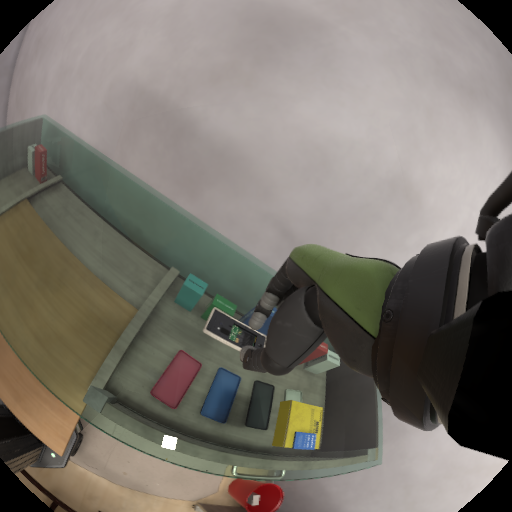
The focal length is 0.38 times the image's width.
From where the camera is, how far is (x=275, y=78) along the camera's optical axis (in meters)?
0.30

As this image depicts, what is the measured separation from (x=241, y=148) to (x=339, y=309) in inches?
17.60

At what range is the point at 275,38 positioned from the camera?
0.774ft

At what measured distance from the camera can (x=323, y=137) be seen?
36.1 cm

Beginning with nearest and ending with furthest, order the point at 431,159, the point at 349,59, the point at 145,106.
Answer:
the point at 349,59, the point at 431,159, the point at 145,106

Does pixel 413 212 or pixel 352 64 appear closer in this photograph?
pixel 352 64

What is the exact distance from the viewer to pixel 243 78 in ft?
1.02

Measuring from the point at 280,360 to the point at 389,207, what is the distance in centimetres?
48.7

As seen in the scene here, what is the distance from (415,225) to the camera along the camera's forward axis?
411 millimetres

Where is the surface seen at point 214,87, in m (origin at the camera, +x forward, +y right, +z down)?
(0.331, -0.097, -0.392)

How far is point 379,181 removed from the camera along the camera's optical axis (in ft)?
1.25

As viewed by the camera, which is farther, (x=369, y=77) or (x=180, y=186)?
(x=180, y=186)

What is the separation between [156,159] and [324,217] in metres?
0.49

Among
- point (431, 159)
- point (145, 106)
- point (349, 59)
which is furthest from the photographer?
point (145, 106)

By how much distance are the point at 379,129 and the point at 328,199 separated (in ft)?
0.72

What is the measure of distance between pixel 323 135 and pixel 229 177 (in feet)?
0.81

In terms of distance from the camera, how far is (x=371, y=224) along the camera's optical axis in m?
0.45

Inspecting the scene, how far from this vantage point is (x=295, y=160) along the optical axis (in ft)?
1.33

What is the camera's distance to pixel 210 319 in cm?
32.4

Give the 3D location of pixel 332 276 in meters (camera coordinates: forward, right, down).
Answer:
(0.077, 0.032, 0.008)

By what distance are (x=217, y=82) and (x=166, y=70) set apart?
0.531ft

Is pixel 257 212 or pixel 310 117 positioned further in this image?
pixel 257 212

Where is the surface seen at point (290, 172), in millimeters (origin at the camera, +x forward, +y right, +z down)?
(425, 80, -195)
